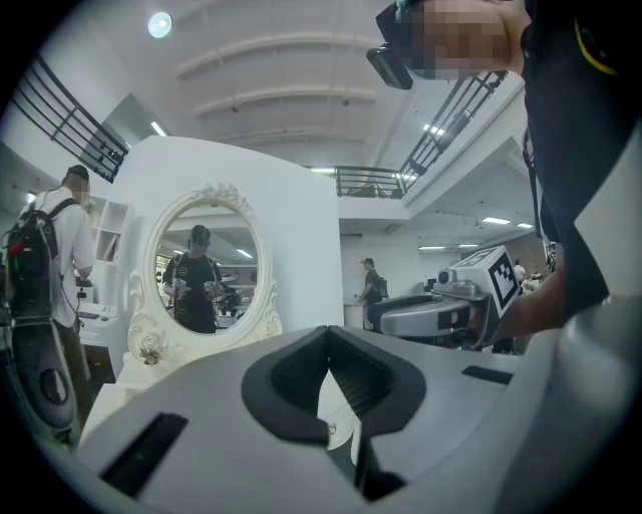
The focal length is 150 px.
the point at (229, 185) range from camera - 653 millimetres
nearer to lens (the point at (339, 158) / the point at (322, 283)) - the point at (322, 283)
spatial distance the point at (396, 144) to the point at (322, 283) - 4233 millimetres
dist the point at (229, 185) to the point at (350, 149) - 4247 millimetres
